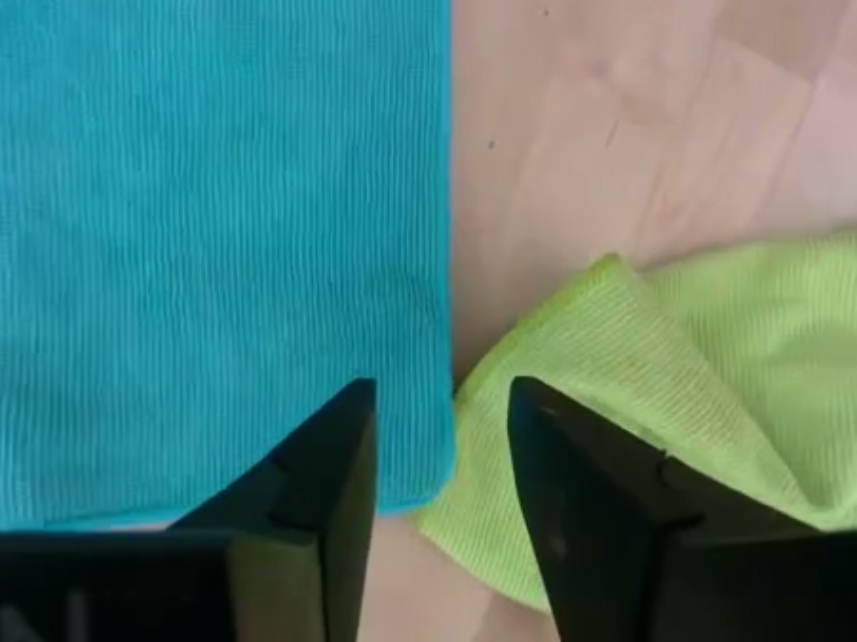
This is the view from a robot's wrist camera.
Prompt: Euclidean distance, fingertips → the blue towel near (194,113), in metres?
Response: roughly 0.13 metres

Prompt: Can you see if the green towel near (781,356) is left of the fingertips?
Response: no

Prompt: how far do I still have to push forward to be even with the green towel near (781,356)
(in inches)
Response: roughly 3 inches

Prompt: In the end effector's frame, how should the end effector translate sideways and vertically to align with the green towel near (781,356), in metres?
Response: right by 0.12 metres and down by 0.03 metres

